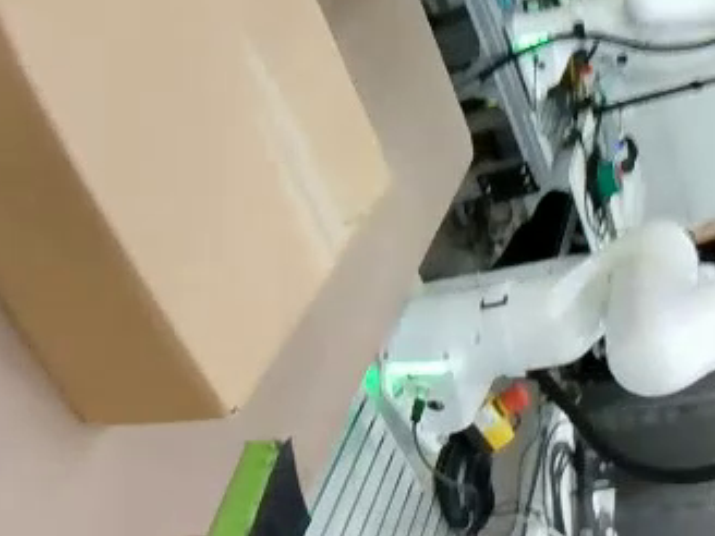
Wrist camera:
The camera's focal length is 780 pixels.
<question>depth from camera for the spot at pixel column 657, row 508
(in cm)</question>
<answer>378.7cm or so.</answer>
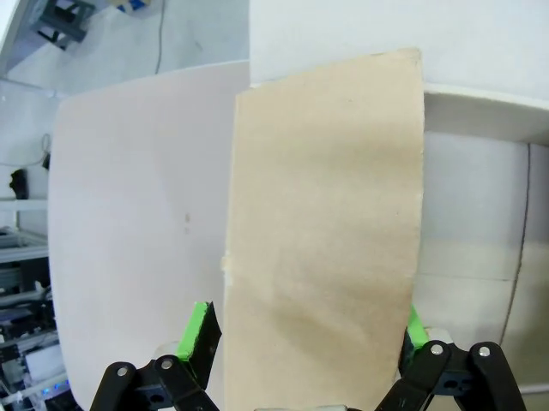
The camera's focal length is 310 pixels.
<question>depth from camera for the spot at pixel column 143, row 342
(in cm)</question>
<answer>36.8cm or so.</answer>
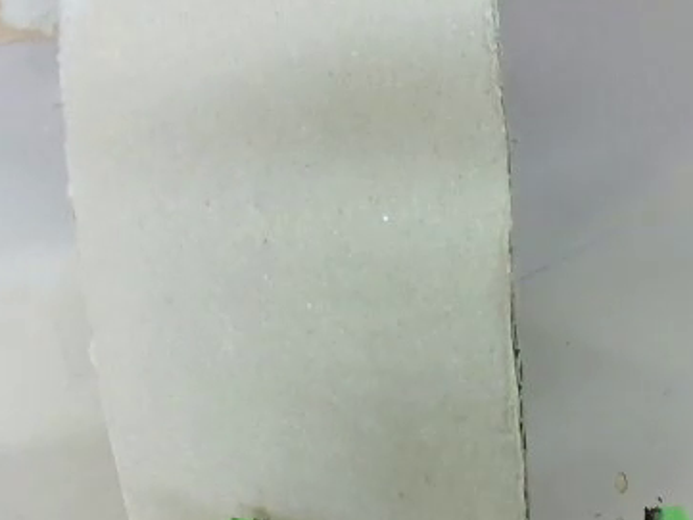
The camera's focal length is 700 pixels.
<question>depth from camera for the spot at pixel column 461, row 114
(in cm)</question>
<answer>11.0cm or so.</answer>
